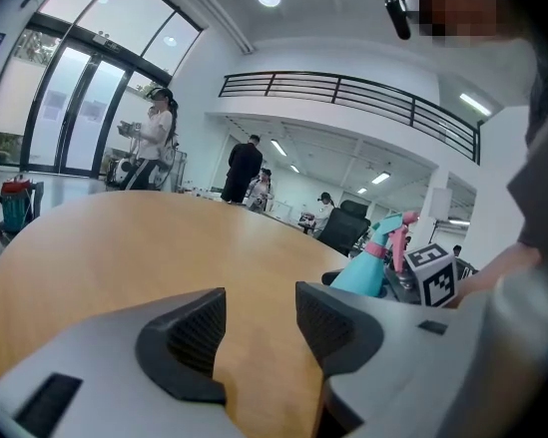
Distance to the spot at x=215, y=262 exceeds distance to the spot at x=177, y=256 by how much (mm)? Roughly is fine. Around 35 mm
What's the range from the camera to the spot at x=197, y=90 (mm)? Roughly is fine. Around 2596 mm
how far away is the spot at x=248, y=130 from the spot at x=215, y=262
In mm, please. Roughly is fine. Around 5061 mm
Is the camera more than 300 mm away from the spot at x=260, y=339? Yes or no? No
